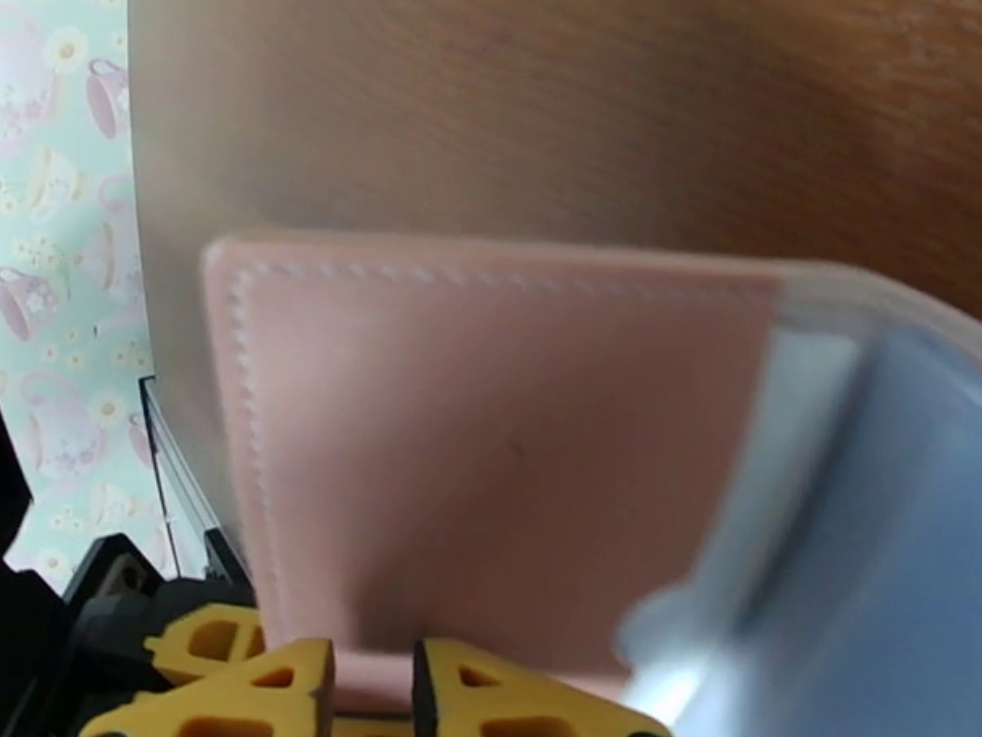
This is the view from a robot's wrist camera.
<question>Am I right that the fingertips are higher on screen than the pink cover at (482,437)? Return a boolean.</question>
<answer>false</answer>
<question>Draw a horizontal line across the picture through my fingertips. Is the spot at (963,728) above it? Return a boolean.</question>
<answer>false</answer>
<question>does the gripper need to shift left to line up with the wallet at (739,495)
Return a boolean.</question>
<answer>false</answer>
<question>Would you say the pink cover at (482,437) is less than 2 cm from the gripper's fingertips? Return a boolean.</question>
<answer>false</answer>
